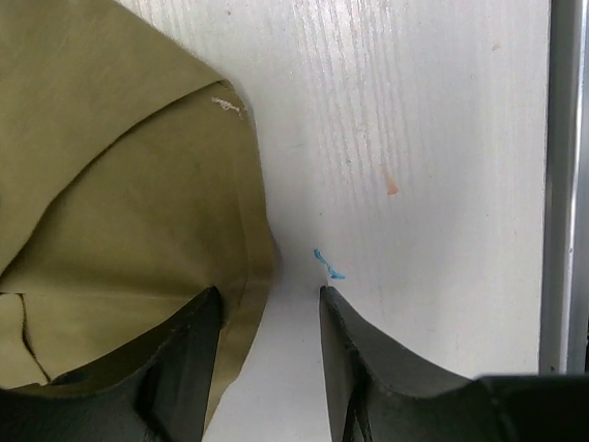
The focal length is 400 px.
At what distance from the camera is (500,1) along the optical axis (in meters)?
0.121

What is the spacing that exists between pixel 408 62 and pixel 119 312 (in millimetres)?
131

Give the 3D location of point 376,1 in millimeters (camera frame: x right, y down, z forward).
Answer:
(24, -65, 119)

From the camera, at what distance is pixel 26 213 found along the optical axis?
13.1 centimetres

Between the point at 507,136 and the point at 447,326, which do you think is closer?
the point at 507,136

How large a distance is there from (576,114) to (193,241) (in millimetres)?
134

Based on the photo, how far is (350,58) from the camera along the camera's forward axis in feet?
0.408

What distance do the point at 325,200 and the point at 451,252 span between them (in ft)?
0.172

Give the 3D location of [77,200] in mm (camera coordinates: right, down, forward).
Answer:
(-71, -7, 131)

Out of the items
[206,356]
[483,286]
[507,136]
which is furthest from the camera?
[483,286]

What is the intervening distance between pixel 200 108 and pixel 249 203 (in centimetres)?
3.4

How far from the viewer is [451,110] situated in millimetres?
132

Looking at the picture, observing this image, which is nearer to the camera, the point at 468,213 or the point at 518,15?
the point at 518,15

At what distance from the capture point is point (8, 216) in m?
0.131

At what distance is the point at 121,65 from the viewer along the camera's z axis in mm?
118

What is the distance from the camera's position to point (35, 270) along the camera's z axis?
0.138 meters

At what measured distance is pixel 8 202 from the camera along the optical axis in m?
0.130

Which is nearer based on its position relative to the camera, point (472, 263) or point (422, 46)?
point (422, 46)

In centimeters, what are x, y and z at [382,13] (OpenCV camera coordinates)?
(2.6, -6.2, 12.1)

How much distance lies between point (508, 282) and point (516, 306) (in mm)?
13

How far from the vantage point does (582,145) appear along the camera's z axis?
0.135 meters

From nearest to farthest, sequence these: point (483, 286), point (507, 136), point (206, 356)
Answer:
point (206, 356), point (507, 136), point (483, 286)

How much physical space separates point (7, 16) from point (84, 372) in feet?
0.336
